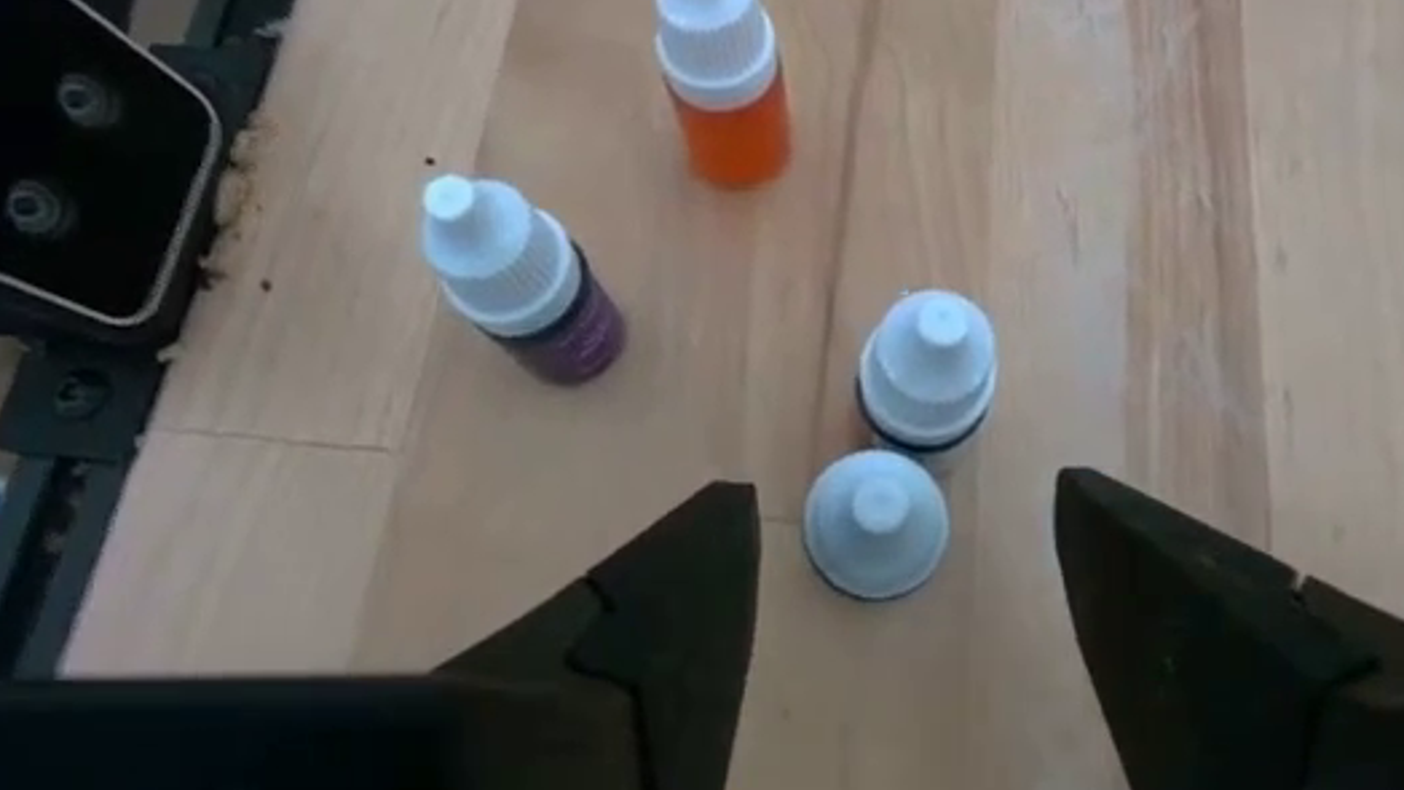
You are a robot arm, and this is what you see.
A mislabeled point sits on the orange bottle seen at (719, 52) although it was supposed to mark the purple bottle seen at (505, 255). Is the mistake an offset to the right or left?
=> right
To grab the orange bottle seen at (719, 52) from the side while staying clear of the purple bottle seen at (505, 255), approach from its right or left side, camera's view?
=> right
